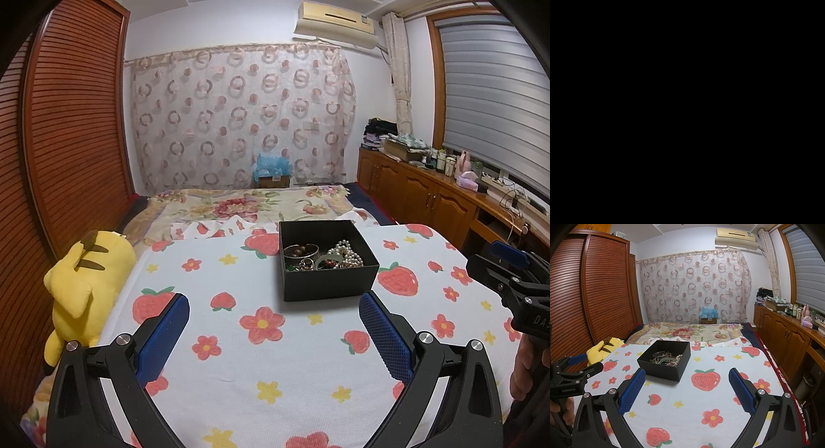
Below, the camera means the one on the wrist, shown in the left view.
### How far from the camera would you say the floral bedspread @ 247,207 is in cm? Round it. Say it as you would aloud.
One hundred twenty-four centimetres.

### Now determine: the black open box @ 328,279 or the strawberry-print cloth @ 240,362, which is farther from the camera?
The black open box.

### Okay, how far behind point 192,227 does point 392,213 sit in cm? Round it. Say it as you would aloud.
Eighty-two centimetres.

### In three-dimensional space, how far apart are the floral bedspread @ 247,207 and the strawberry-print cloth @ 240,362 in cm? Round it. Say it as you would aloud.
One hundred nine centimetres.

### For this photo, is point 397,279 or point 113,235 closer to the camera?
Point 397,279.

